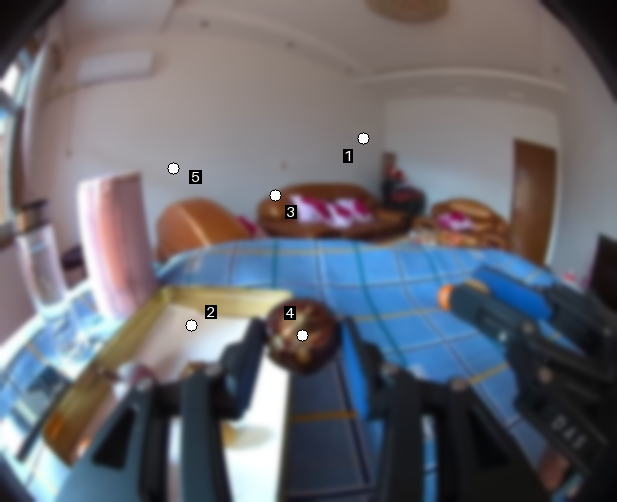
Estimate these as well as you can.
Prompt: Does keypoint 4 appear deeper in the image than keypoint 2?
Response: no

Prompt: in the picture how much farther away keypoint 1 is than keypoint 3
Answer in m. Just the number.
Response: 0.90

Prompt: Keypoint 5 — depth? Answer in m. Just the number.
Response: 1.99

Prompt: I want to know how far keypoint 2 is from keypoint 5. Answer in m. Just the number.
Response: 2.29

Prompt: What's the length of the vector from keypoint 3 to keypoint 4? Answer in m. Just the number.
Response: 2.79

